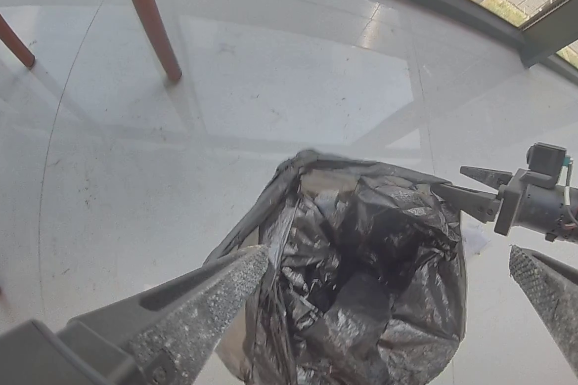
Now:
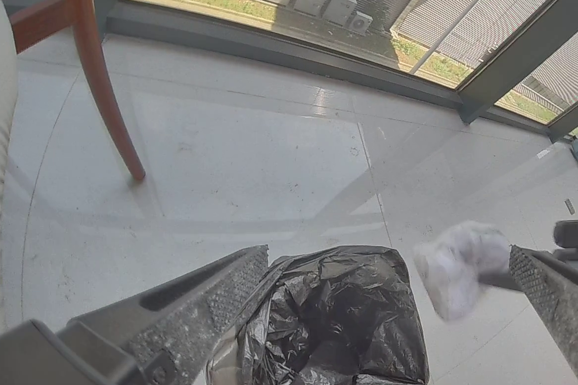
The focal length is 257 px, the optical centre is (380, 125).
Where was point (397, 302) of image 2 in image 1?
[442, 241]
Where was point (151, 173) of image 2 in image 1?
[188, 73]
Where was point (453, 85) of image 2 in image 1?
[516, 24]
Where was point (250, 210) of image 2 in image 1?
[292, 119]
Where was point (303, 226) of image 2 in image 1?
[346, 143]
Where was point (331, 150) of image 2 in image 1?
[383, 68]
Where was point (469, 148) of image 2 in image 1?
[525, 92]
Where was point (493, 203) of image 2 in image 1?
hidden
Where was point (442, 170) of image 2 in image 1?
[496, 110]
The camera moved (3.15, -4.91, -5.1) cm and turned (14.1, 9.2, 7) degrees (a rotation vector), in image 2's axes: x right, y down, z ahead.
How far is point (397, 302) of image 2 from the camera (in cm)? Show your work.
Match in image 1: (442, 241)
Lens distortion: too large to triangulate
Estimated depth ≈ 30.0 cm
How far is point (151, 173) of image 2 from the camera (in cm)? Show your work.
Match in image 1: (188, 73)
Lens distortion: too large to triangulate
Estimated depth ≈ 40.2 cm
